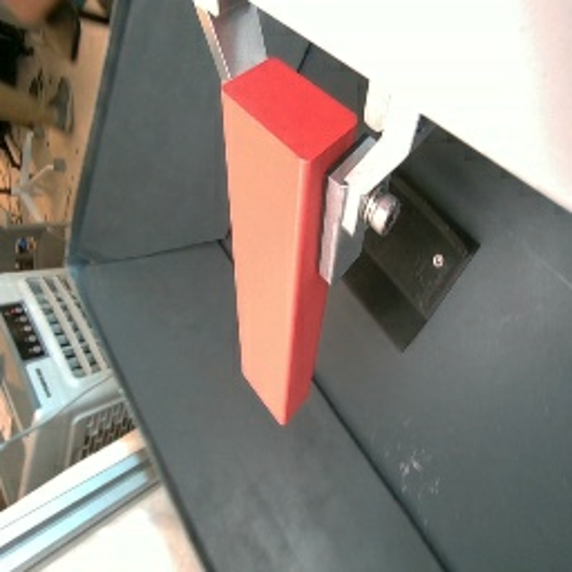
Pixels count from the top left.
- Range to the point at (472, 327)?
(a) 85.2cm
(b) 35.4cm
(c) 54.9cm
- (b)
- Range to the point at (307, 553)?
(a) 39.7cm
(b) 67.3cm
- (a)
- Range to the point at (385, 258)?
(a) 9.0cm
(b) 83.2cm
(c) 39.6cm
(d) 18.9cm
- (c)
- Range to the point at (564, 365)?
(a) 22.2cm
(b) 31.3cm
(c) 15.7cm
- (b)
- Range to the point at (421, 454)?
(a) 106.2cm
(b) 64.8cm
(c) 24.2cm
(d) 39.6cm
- (d)
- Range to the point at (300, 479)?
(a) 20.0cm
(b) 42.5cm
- (b)
